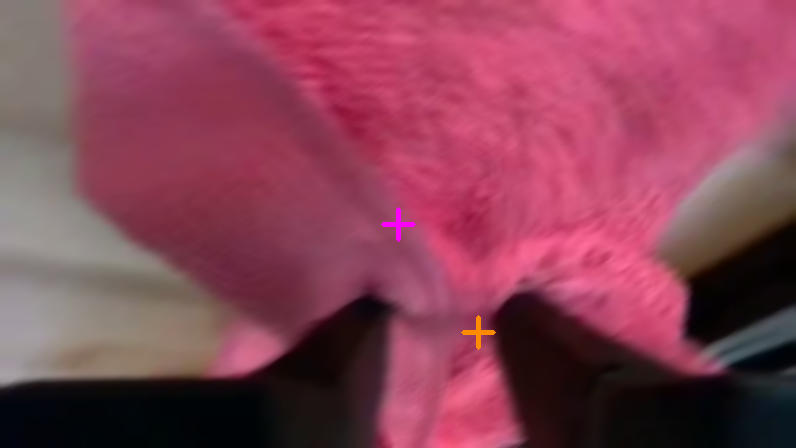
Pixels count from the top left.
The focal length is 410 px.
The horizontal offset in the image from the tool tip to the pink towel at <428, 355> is 0.3 centimetres left.
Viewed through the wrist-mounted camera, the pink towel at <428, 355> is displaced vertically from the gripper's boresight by 1.9 centimetres down.
